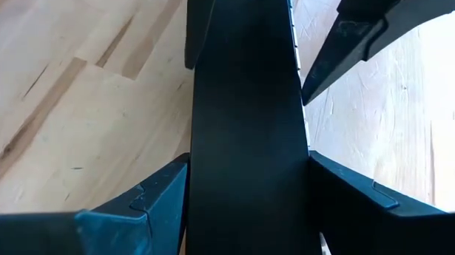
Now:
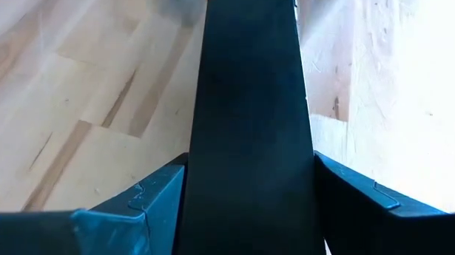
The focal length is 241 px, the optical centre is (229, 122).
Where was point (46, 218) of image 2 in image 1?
on the gripper
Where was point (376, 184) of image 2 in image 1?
on the gripper
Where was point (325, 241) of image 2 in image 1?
on the gripper
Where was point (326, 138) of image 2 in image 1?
hidden
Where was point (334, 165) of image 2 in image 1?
on the gripper
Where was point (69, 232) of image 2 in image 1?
on the gripper
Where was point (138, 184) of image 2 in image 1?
on the gripper
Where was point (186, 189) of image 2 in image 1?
on the gripper
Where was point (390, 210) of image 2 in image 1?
on the gripper
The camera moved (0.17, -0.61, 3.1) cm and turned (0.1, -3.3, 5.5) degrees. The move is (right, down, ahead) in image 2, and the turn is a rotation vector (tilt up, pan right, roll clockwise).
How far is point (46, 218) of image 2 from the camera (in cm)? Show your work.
Match in image 1: it moves with the camera, so can't triangulate
Depth by eye ≈ 3.4 cm
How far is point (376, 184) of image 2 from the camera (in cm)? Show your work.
Match in image 1: it moves with the camera, so can't triangulate
Depth by eye ≈ 7.3 cm
